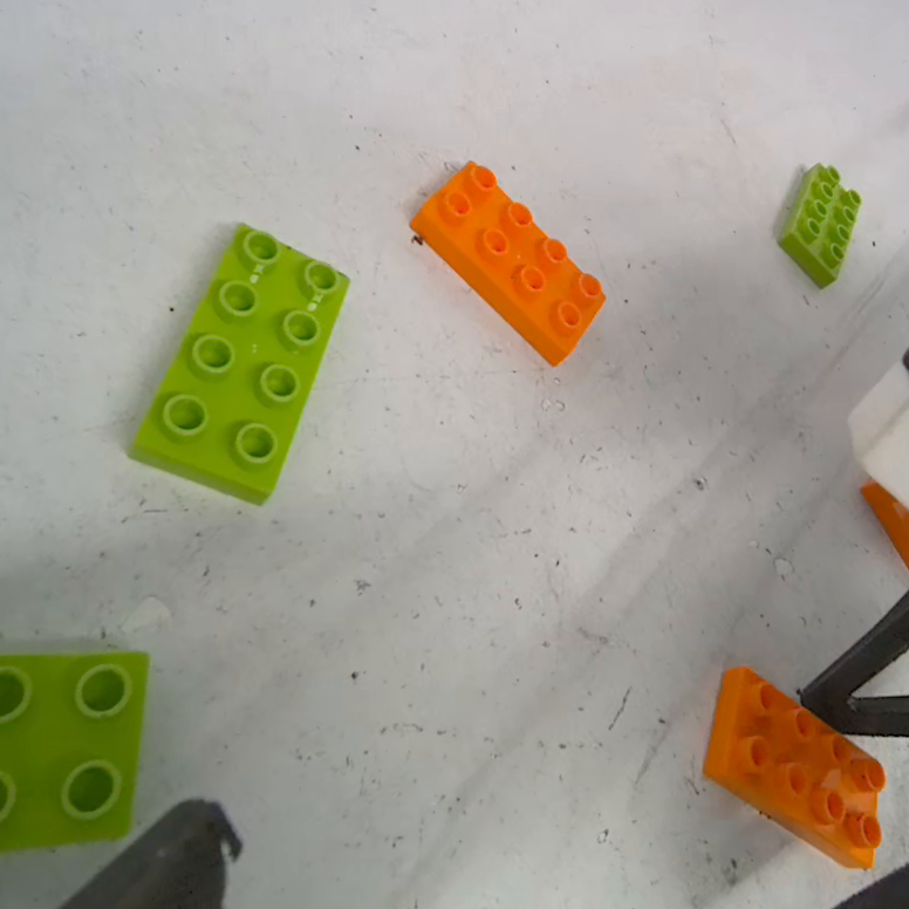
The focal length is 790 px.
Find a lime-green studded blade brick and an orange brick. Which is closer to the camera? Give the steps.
Lime-green studded blade brick: at (815, 240), depth ≈ 36.9 cm
Orange brick: at (784, 763), depth ≈ 23.5 cm
Depths: 23.5 < 36.9
Closer: orange brick
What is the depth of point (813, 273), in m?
0.369
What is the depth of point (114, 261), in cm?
19.2
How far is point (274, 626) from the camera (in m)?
0.181
